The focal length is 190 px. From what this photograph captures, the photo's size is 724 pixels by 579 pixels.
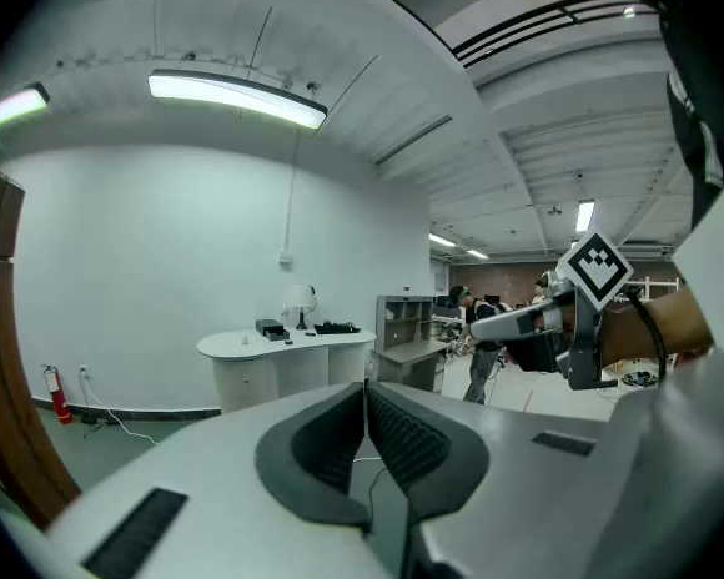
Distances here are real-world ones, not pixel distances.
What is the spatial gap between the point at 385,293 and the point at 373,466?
1614 millimetres

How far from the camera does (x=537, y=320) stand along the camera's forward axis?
0.157 m

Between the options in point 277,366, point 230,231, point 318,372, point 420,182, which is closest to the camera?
point 230,231

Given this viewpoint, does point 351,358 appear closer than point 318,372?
Yes

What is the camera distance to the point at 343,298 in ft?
5.954

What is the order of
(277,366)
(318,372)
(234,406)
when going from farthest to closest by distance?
(318,372)
(277,366)
(234,406)

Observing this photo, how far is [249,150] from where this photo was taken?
123.8 cm

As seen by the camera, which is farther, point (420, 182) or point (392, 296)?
point (420, 182)

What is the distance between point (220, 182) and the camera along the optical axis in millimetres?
1146

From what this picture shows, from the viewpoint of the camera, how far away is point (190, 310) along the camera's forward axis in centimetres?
107.8

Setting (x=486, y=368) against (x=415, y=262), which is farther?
(x=415, y=262)

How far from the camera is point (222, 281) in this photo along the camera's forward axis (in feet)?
3.985

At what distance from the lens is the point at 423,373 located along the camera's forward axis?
2118 millimetres

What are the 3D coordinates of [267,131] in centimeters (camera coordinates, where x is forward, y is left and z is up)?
(129.8, 84.3, 142.3)

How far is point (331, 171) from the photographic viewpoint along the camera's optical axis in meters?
1.683

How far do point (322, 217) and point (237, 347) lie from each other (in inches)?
50.37

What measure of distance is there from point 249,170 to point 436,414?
1.845 m

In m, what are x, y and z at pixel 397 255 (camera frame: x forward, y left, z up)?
(2.212, -0.426, 0.413)

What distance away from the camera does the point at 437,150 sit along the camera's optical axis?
1.432 m

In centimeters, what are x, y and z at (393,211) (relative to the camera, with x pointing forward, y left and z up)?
(216.2, -38.3, 94.5)

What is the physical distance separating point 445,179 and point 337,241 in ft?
5.648

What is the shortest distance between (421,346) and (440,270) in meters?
2.632

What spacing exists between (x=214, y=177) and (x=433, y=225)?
3.752 meters
